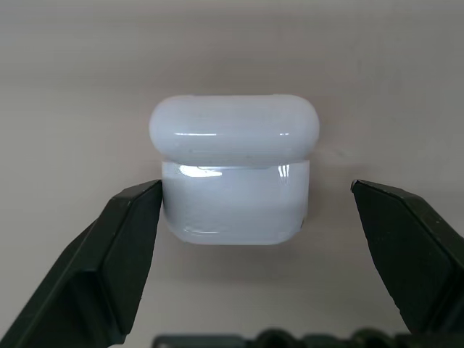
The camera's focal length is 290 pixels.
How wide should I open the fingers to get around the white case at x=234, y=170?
Approx. 4.6cm
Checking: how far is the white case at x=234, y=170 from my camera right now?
Approx. 8.8cm
